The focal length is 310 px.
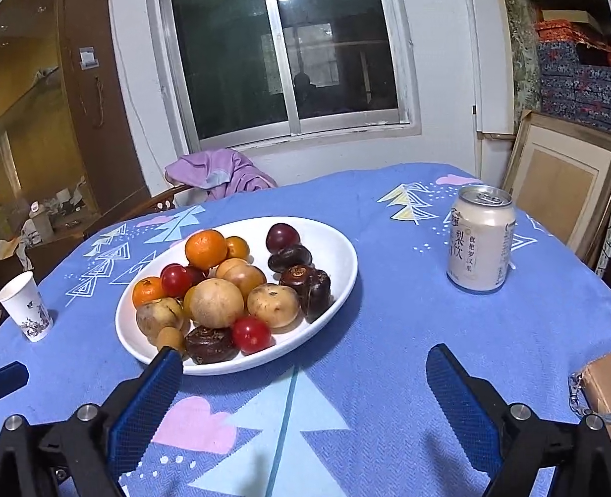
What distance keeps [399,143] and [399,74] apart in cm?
35.4

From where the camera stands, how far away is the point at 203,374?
20.3 centimetres

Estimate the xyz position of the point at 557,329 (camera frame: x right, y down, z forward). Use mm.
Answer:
(219, 66, 190)

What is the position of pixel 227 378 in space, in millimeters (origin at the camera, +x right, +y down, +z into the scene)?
(-64, 105, 226)

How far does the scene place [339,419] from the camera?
0.181 metres

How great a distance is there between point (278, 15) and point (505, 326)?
1.516m

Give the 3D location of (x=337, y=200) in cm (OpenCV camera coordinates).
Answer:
(5.3, -8.2, 51.1)

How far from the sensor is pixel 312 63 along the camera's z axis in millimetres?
1269

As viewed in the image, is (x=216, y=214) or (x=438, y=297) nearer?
(x=438, y=297)

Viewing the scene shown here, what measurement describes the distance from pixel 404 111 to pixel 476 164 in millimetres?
447

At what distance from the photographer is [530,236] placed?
312 millimetres

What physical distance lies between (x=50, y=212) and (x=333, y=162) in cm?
162.1

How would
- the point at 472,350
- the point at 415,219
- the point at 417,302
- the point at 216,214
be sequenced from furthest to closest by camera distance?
the point at 216,214 > the point at 415,219 > the point at 417,302 > the point at 472,350

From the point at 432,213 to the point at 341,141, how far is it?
101.6 centimetres

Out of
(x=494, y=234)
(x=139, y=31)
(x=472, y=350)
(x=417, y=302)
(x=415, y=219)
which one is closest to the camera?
(x=472, y=350)

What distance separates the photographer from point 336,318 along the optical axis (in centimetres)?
27.2

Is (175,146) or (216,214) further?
(175,146)

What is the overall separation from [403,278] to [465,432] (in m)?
0.243

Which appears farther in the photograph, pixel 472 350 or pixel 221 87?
pixel 221 87

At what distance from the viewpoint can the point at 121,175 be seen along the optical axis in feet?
4.028

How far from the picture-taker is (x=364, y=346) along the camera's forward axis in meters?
0.237

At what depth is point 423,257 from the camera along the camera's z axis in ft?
1.093

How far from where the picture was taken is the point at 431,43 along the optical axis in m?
1.064
